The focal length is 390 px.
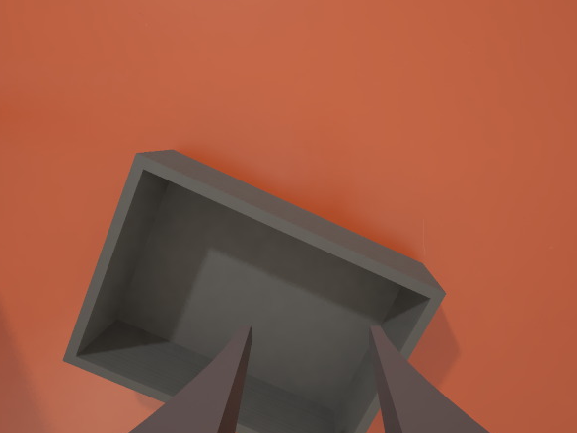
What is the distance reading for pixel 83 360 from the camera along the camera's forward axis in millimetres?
233

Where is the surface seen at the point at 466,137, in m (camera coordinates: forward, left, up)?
(0.237, -0.110, 0.049)

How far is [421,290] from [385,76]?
12.8 centimetres

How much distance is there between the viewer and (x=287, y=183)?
25.2 cm

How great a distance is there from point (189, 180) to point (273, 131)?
0.07m

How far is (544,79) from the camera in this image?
0.743 ft

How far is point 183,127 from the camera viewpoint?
0.822ft

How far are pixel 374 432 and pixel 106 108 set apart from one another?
29.1 cm

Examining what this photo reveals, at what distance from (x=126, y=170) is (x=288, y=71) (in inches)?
4.79

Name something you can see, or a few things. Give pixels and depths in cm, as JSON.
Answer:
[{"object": "bin", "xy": [255, 276], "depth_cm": 26.4}]

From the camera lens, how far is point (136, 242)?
24.7 centimetres

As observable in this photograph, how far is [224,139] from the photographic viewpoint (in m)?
0.25

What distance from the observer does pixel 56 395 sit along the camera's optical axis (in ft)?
0.98

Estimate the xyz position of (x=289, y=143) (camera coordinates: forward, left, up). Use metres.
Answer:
(0.247, -0.001, 0.046)

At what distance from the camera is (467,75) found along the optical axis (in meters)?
0.23
